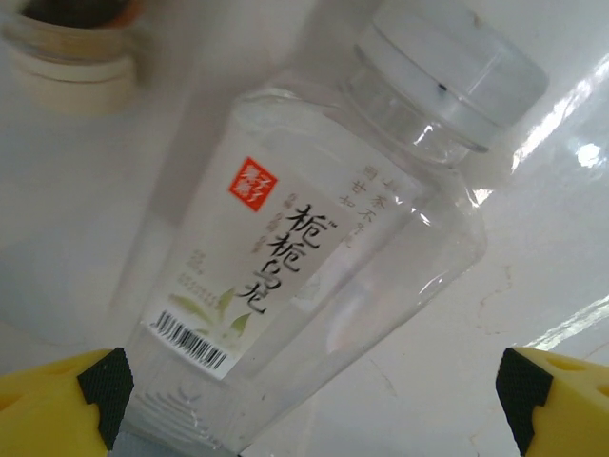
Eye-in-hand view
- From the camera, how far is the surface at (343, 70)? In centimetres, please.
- Maybe 11.3 centimetres.
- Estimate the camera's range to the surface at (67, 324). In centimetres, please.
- That's 22.5 centimetres.
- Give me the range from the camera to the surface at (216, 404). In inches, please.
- Roughly 9.3 inches.
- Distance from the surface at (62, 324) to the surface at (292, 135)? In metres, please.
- approx 0.219 metres
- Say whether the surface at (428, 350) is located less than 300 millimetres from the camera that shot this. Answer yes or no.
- yes
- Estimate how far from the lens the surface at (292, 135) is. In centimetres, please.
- It's roughly 8.3 centimetres from the lens.
